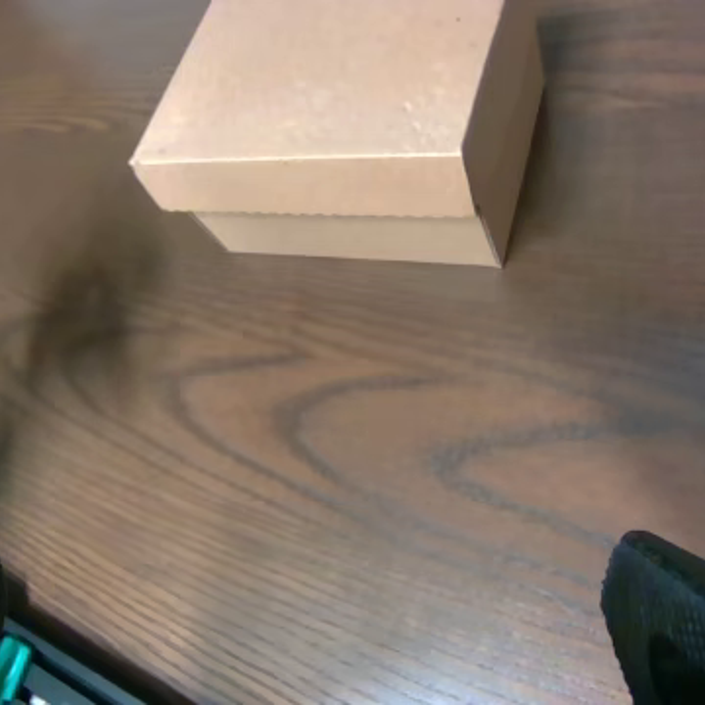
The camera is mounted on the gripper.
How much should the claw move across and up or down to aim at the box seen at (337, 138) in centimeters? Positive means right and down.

[2, -4]

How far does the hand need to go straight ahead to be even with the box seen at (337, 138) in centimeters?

24

